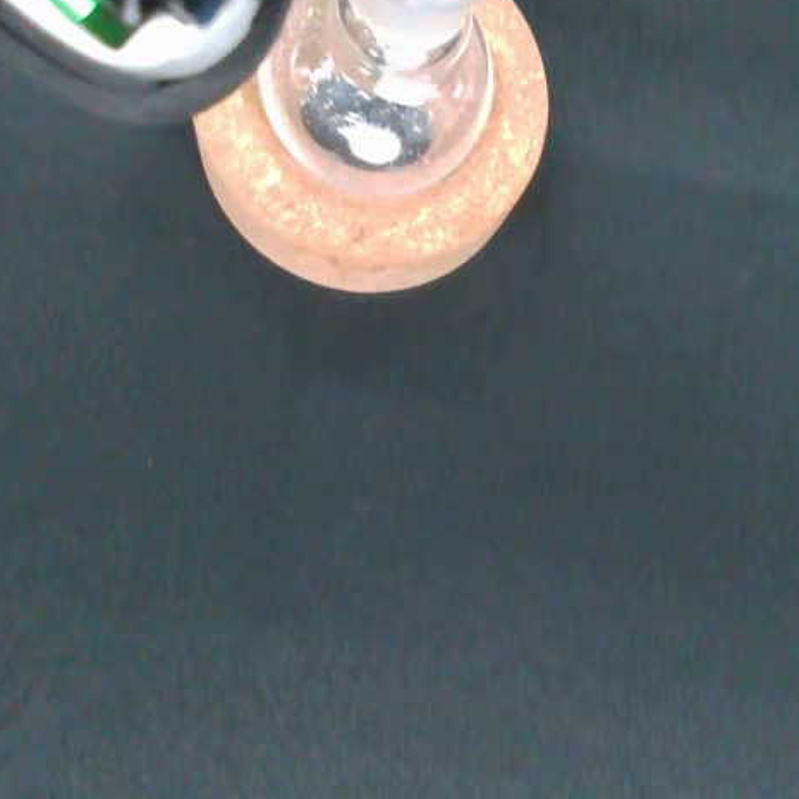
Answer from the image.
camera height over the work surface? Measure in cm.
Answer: 24.7
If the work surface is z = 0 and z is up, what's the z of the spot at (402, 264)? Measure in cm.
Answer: 2.5
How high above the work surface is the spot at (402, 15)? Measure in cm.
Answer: 7.5
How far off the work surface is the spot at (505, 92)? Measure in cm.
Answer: 3.1
